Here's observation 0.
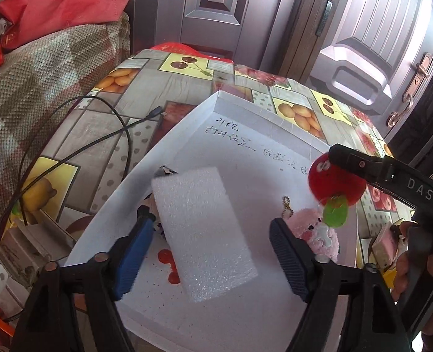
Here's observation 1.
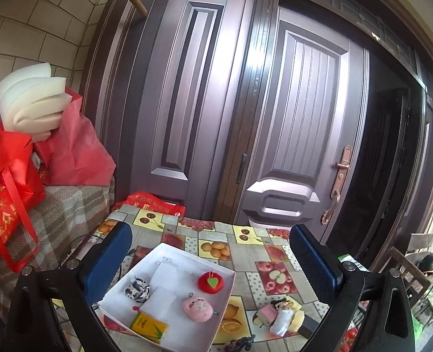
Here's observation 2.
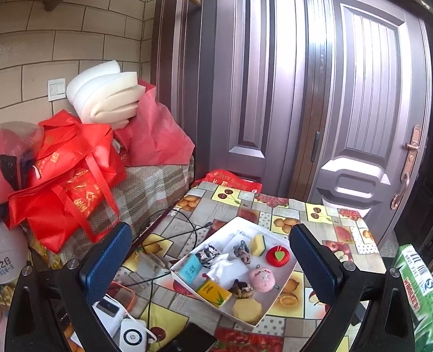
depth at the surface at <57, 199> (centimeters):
34
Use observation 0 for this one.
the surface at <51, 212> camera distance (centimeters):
15
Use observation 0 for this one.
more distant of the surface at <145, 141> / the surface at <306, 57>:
surface at <306, 57>
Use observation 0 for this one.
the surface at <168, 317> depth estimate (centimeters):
13
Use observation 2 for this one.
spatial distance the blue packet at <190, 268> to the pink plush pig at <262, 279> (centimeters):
18
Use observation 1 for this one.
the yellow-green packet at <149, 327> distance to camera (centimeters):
28
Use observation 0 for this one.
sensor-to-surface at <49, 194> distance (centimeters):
16
